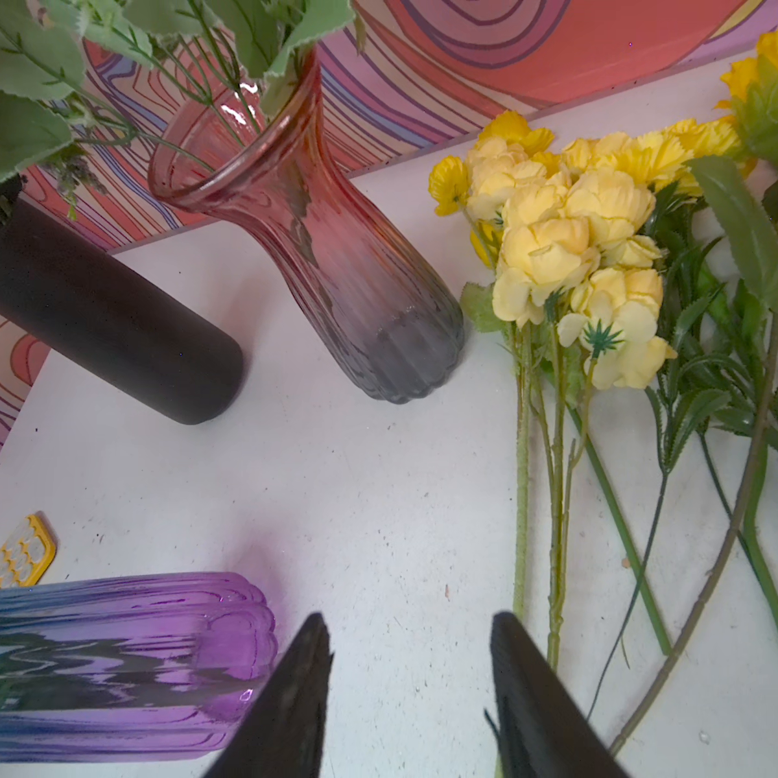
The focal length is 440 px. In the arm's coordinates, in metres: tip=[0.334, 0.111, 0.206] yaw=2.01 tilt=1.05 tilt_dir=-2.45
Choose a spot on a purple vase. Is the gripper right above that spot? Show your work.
Purple vase: at (119, 668)
Where the gripper would land: (542, 656)
Error right in the picture: about -0.207 m
Error up in the picture: about -0.009 m
Picture right, in the arm's axes = (cos(yaw), sin(yaw)) = (cos(2.01), sin(2.01)) = (-0.425, 0.905)
Picture up, in the arm's axes = (-sin(yaw), cos(yaw)) = (-0.905, -0.425)
Move = error right * picture right + error up * picture up = -0.207 * (-0.425, 0.905) + (-0.009) * (-0.905, -0.425) = (0.096, -0.184) m
Goal = tip + move = (0.334, 0.111) + (0.096, -0.184) = (0.430, -0.073) m
Length of the move = sqrt(0.096^2 + (-0.184)^2) = 0.208 m
Lined up (within 0.02 m)? 0.208 >= 0.02, so no
